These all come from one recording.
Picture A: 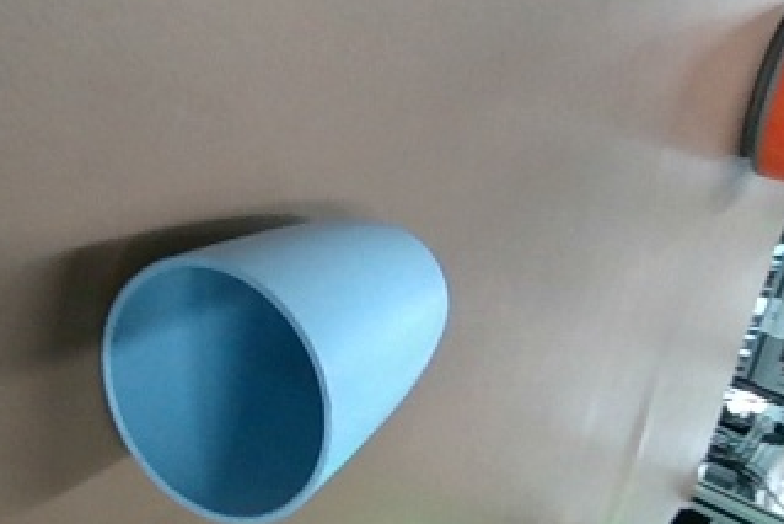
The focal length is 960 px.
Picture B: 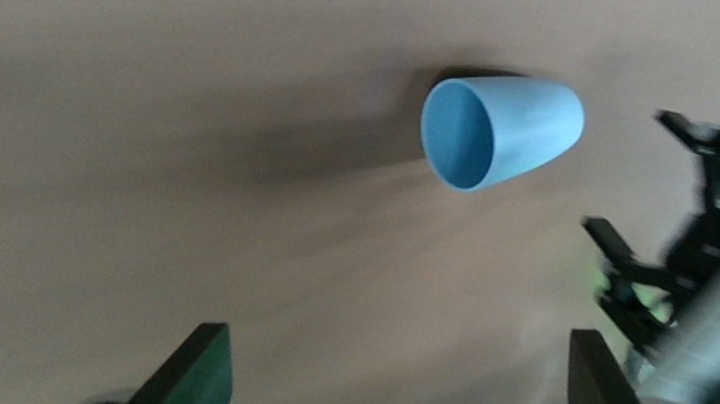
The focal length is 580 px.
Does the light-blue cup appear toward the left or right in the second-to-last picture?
Left.
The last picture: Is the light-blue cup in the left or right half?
Right.
